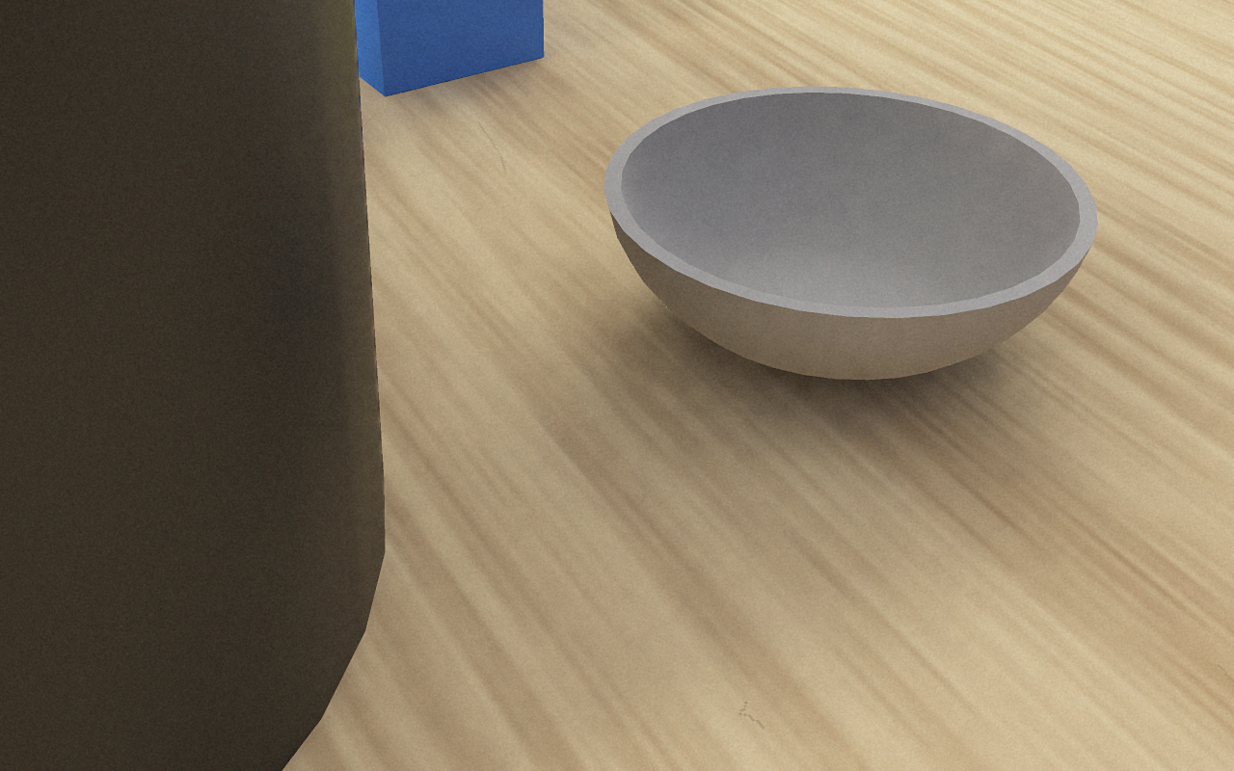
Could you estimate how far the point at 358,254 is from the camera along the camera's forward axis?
192 mm

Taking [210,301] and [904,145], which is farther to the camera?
[904,145]

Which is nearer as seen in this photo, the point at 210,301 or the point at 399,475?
the point at 210,301

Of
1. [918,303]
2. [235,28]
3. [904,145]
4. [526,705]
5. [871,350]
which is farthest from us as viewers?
[904,145]

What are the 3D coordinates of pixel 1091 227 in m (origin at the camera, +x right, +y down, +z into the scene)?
(0.081, -0.027, 0.257)

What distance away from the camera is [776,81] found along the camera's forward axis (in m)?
0.372

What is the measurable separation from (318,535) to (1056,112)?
0.238 meters

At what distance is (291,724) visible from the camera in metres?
0.192

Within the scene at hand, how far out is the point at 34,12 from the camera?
11.9cm

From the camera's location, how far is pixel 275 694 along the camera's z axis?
7.30 inches

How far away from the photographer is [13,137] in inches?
4.77

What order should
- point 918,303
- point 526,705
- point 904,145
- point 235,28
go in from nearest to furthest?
point 235,28
point 526,705
point 918,303
point 904,145

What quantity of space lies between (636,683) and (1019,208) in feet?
0.426

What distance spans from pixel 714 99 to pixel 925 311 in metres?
0.083

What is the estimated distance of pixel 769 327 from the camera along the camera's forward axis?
24.0cm

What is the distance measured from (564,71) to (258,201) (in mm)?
230

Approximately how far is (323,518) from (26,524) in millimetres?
53

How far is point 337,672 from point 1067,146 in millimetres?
220

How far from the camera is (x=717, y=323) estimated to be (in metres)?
0.246

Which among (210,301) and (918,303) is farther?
(918,303)

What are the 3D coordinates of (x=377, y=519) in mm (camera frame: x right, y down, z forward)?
(-35, 20, 219)

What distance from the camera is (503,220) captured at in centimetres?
31.2

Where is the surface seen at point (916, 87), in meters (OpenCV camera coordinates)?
(0.074, -0.073, 0.370)
